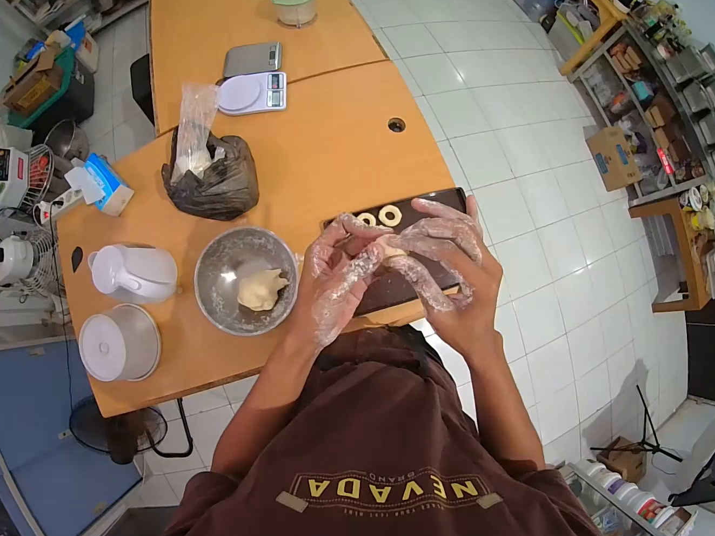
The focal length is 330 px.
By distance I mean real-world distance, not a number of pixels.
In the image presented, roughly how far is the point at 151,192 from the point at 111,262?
31.0 cm

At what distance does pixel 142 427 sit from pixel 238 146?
4.405 feet

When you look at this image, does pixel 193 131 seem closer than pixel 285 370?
No

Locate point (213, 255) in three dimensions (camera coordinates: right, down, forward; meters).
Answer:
(-0.331, -0.033, 0.719)

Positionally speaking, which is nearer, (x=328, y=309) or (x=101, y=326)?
(x=328, y=309)

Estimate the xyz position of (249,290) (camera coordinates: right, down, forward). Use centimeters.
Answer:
(-24.6, 4.9, 73.0)

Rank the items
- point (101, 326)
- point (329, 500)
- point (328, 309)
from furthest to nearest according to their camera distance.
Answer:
point (101, 326) > point (328, 309) > point (329, 500)

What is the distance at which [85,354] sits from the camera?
59.7 centimetres

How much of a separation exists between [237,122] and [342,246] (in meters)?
0.675

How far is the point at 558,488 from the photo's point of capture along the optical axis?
0.256 m

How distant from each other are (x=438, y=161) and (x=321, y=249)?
62.5 centimetres

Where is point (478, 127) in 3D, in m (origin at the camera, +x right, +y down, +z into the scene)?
(0.662, -0.777, 1.621)

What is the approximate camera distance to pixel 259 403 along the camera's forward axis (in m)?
0.345

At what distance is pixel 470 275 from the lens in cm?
26.3

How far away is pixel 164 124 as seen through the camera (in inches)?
31.52

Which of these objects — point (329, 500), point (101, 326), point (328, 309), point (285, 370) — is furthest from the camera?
point (101, 326)

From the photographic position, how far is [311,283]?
31.6 centimetres

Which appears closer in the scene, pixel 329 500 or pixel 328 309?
pixel 329 500

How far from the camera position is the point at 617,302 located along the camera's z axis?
4.997 feet

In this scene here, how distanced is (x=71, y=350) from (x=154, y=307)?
69.7cm

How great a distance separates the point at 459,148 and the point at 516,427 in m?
1.543

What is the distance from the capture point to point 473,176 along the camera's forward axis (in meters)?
1.580

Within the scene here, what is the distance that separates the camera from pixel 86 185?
668 mm
